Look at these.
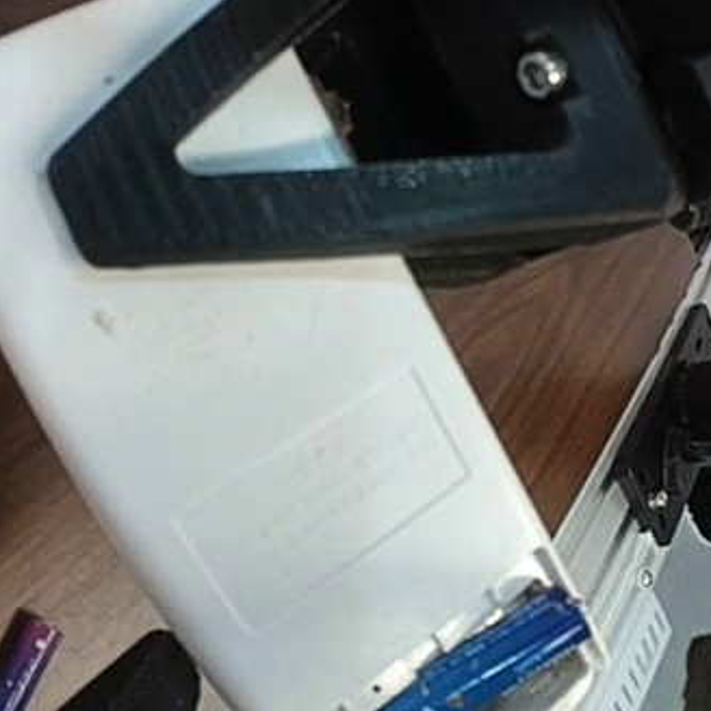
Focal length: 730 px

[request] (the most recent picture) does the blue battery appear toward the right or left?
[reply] Right
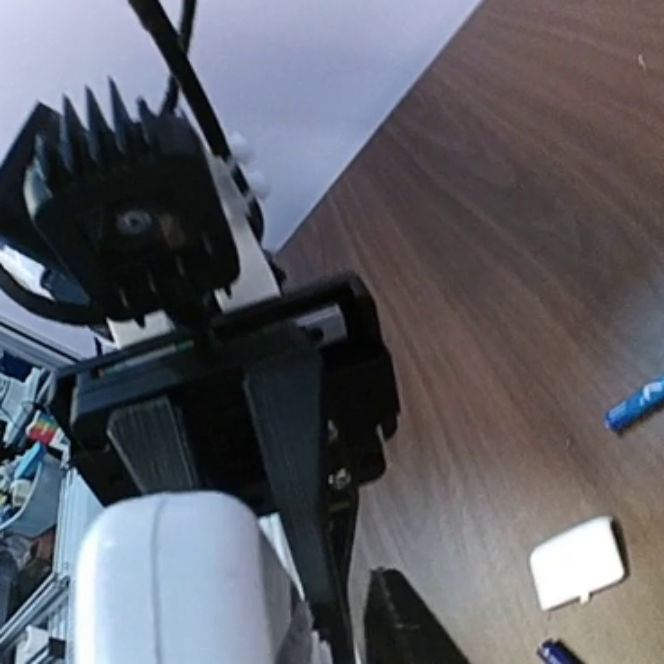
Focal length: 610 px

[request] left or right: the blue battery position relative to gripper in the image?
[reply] Right
